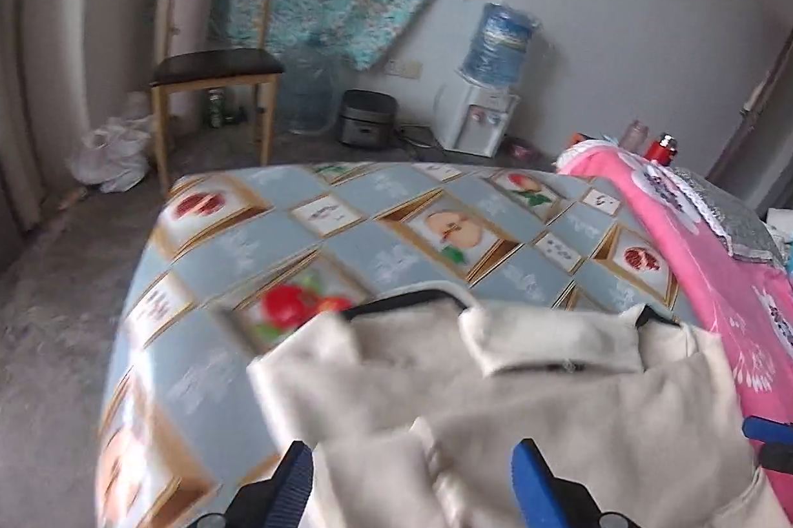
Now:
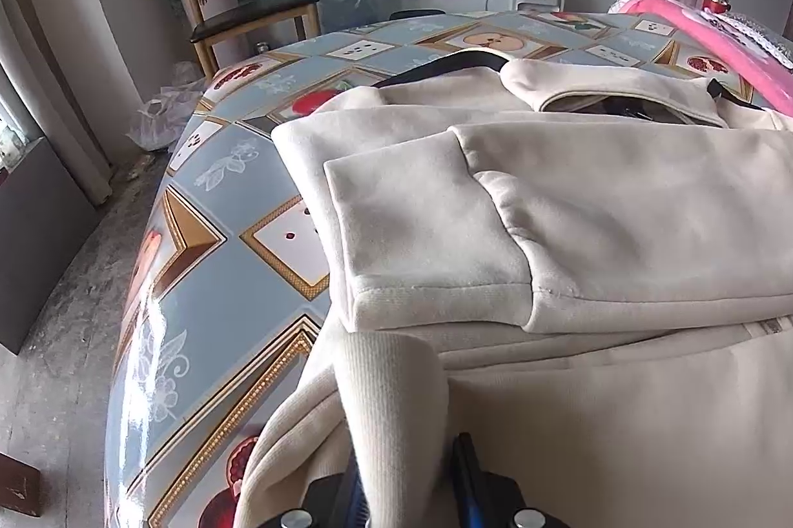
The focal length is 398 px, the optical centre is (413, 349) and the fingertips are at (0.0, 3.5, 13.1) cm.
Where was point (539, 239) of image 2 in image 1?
out of view
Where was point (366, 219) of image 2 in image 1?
[355, 527]
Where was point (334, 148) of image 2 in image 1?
[316, 412]
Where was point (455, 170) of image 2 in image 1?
[421, 479]
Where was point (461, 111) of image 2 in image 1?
[424, 373]
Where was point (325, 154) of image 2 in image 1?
[309, 420]
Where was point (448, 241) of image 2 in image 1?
out of view
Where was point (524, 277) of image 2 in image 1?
out of view
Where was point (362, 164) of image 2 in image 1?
[348, 461]
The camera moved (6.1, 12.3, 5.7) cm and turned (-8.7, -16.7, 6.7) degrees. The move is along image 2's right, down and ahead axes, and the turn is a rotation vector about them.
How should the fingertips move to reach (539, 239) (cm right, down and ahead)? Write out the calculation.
Same point in image 1: out of view, so can't triangulate
Depth by eye: about 15.3 cm
Right of the camera: about 5.2 cm
Down from the camera: about -4.5 cm
Offset = (right, down, depth) - fingertips = (5.2, -4.5, 15.3) - (0.0, 3.5, 13.1) = (5.2, -8.0, 2.2) cm
If I closed now, would that point be between the fingertips? no
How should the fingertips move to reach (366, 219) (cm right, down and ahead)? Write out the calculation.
Same point in image 1: (355, 527)
Lens distortion: too large to triangulate
Depth by eye: about 16.2 cm
Right of the camera: about -2.0 cm
Down from the camera: about -5.5 cm
Offset = (right, down, depth) - fingertips = (-2.0, -5.5, 16.2) - (0.0, 3.5, 13.1) = (-2.0, -9.0, 3.1) cm
If I closed now, would that point be between the fingertips? no
